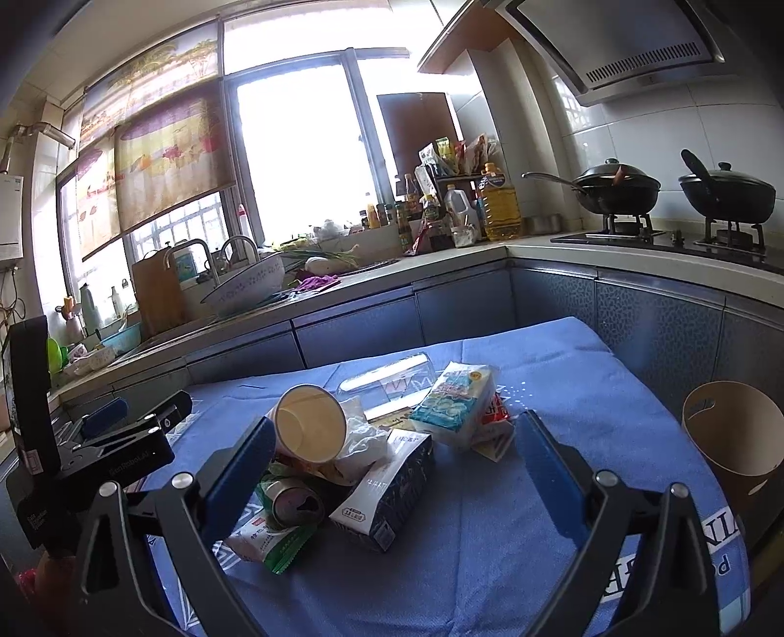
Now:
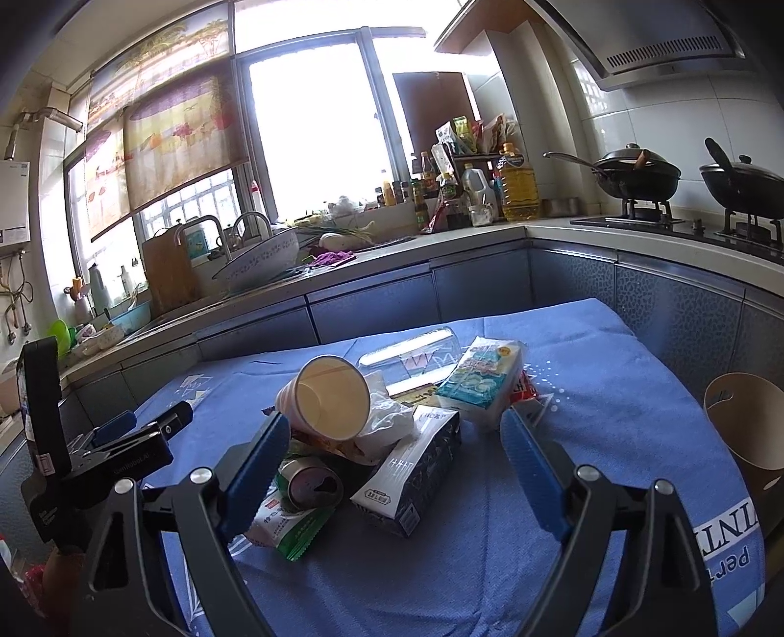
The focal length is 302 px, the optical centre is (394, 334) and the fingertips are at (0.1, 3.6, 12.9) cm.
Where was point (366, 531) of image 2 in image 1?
[347, 548]
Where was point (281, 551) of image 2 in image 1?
[267, 565]
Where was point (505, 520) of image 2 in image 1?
[476, 536]
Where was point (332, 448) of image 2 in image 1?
[313, 470]
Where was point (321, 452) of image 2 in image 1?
[303, 473]
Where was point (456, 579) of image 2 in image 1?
[431, 592]
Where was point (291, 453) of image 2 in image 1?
[276, 475]
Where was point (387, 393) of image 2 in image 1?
[365, 418]
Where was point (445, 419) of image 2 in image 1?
[418, 442]
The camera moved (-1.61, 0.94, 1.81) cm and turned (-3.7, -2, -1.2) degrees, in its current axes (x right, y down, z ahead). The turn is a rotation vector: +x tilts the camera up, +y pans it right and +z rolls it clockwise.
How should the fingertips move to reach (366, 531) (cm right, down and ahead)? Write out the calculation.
Match in image 1: (347, 548)
Lens distortion: too large to triangulate
Estimated depth ≈ 22.7 cm
Right of the camera ≈ -2.5 cm
Down from the camera ≈ 17.5 cm
Offset = (right, down, depth) - fingertips = (-2.5, 17.5, 22.7) - (0.1, 3.6, 12.9) = (-2.6, 13.9, 9.8) cm
Between the fingers? no
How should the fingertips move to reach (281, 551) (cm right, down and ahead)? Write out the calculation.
Match in image 1: (267, 565)
Lens distortion: too large to triangulate
Estimated depth ≈ 19.3 cm
Right of the camera ≈ -9.5 cm
Down from the camera ≈ 18.3 cm
Offset = (right, down, depth) - fingertips = (-9.5, 18.3, 19.3) - (0.1, 3.6, 12.9) = (-9.6, 14.7, 6.4) cm
Between the fingers? no
